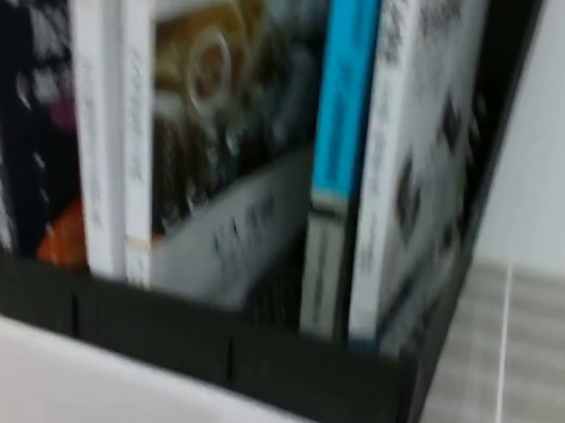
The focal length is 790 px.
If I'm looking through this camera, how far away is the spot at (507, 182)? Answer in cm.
59.8
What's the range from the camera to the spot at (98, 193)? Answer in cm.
36.5
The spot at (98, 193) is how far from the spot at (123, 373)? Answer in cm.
9.0
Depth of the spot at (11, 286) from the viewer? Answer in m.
0.400
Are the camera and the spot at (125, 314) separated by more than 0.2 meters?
Yep.
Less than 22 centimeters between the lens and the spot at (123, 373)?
Nope.
